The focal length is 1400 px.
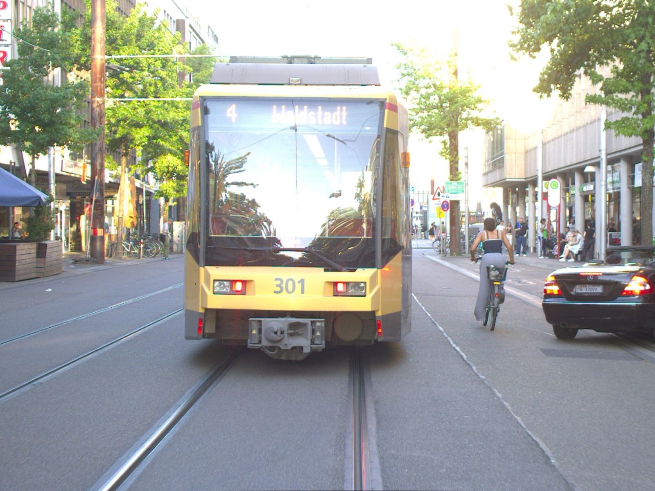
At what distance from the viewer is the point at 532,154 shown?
242 ft

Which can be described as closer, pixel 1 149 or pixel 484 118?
pixel 1 149

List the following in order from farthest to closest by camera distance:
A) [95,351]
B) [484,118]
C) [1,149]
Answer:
1. [484,118]
2. [1,149]
3. [95,351]

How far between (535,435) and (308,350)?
3.49 m

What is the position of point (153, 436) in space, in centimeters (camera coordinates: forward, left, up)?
(1013, 125, -137)

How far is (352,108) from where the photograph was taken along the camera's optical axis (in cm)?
1445

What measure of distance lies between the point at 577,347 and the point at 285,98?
255 inches

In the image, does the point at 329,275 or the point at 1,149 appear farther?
the point at 1,149

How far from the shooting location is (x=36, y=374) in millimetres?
14473

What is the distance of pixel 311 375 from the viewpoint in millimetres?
14300

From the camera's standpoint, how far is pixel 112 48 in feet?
165

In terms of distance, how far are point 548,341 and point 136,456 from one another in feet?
35.6

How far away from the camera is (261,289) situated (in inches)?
540

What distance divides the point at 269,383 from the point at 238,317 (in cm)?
150

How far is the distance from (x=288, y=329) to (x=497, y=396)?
6.86 ft

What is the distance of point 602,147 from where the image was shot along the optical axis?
53260 mm

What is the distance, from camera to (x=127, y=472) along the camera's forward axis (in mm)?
8736

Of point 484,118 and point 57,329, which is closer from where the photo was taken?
point 57,329

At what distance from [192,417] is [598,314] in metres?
8.66

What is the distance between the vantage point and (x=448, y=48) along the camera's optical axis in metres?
69.9

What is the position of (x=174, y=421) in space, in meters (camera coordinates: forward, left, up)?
(10.86, 1.18, -1.35)

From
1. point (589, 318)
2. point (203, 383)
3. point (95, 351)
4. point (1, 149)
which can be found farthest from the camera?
point (1, 149)

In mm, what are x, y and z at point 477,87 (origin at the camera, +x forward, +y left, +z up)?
(70175, -7540, 7868)
